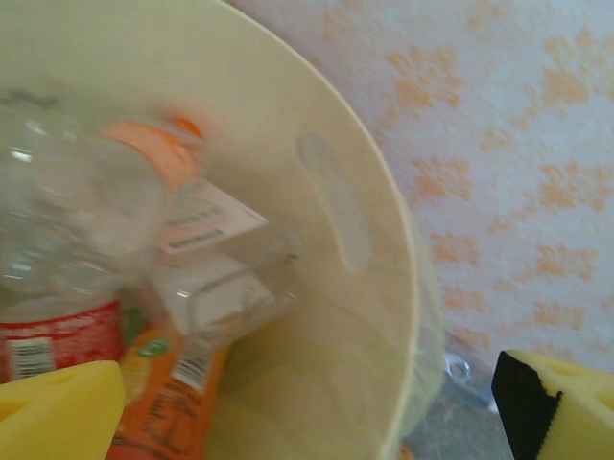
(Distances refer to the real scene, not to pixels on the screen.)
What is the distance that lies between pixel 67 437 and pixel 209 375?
0.127 m

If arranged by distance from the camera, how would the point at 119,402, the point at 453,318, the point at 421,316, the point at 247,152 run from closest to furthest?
the point at 119,402 < the point at 421,316 < the point at 247,152 < the point at 453,318

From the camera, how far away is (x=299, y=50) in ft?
0.918

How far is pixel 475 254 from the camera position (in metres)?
0.379

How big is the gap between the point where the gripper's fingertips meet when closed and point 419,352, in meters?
0.071

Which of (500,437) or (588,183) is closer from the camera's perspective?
(588,183)

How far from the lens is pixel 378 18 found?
24.3cm

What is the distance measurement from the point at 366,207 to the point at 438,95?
130 mm

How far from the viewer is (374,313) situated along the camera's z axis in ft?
0.560

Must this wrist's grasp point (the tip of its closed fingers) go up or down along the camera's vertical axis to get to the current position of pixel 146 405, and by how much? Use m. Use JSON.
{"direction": "down", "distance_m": 0.046}

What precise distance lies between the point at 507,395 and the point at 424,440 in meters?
0.441

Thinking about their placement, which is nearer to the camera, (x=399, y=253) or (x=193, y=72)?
(x=399, y=253)

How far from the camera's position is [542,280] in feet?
1.221

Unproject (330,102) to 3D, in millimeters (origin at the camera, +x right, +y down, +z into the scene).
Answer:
(15, -67, 196)

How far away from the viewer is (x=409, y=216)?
17.7 centimetres

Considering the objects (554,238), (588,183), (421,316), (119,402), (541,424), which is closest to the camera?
(541,424)

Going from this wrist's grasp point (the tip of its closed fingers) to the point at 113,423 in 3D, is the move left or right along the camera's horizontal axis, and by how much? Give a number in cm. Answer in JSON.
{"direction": "left", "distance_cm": 4.8}

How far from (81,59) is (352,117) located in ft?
0.490

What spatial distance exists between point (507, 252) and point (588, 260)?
0.064m

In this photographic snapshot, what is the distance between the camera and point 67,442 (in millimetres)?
76

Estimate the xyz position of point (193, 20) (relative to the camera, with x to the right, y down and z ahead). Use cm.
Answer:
(-5.7, -11.1, 19.7)

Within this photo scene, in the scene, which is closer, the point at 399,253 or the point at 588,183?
the point at 399,253

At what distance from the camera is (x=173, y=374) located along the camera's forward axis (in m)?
0.185

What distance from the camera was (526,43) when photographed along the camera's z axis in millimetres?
223

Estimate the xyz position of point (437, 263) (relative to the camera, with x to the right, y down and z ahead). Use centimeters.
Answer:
(14.7, 3.5, 40.9)

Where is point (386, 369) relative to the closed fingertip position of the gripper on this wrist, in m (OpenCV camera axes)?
(0.032, 0.021, 0.058)

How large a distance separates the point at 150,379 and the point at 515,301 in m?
0.385
